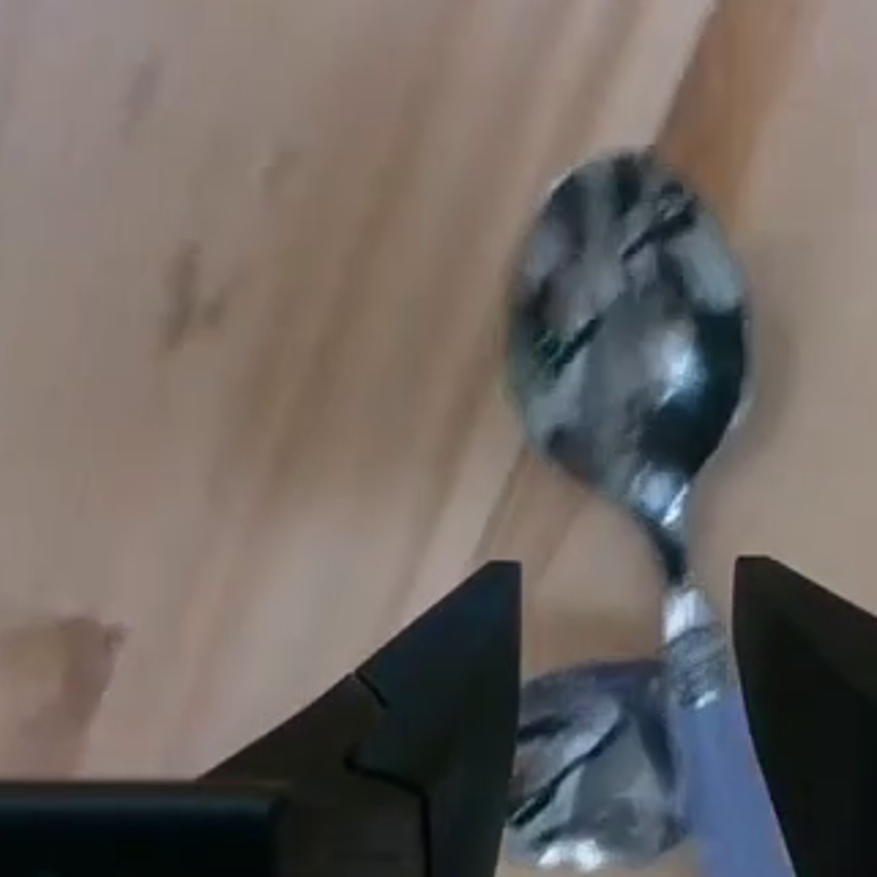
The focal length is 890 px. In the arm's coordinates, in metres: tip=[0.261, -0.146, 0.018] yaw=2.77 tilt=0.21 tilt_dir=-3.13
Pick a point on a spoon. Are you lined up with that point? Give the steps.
Spoon: at (627, 293)
Spot straight below the gripper: (586, 524)
Gap right in the image: about 0.003 m
Gap up in the image: about 0.036 m
Image right, in the arm's axes = (cos(yaw), sin(yaw)) = (cos(2.77), sin(2.77)) = (-0.932, 0.363)
Image up, in the arm's axes = (-sin(yaw), cos(yaw)) = (-0.363, -0.932)
Move = gap right * image right + gap up * image up = 0.003 * (-0.932, 0.363) + 0.036 * (-0.363, -0.932) = (-0.016, -0.032) m
New position = tip + move = (0.261, -0.146) + (-0.016, -0.032) = (0.245, -0.178) m
Distance to move = sqrt((-0.016)^2 + (-0.032)^2) = 0.036 m
Lined up (within 0.02 m)? 0.036 >= 0.02, so no
